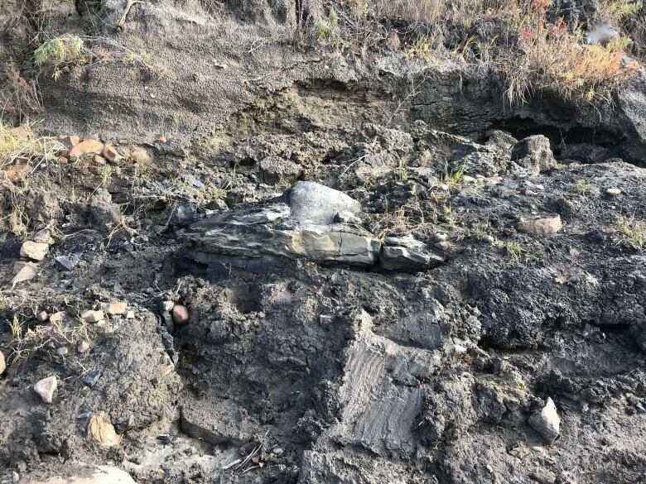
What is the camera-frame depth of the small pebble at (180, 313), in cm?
260.0
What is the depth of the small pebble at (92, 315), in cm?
246.9
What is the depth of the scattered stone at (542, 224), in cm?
285.7
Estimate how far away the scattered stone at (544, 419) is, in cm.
221.7
